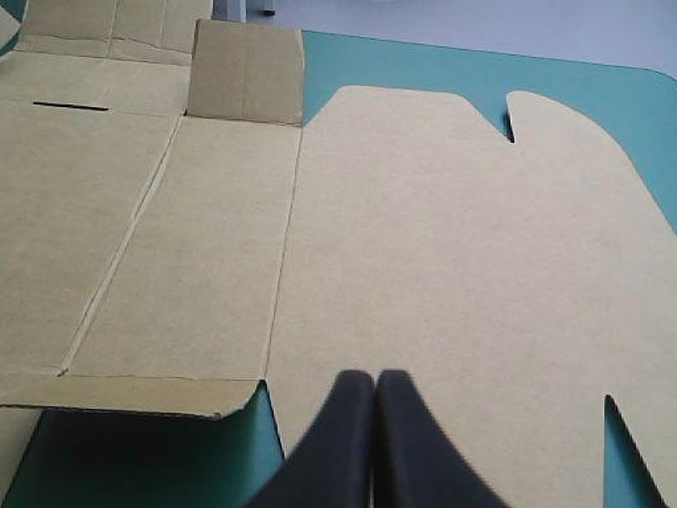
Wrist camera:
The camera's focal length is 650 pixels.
From the lens, pixel x=189, y=8 is about 58.2 centimetres away.
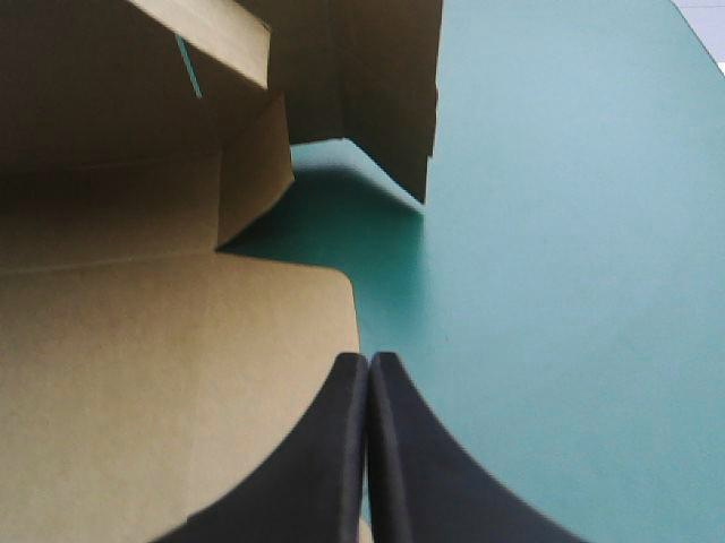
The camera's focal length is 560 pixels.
From the lens, pixel x=543, y=50 is about 52.7 centimetres away.
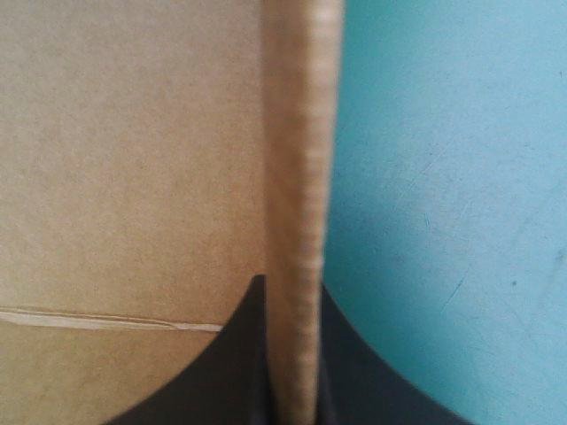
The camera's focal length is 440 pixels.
From the lens, pixel x=384, y=351 is about 33.7 centimetres away.
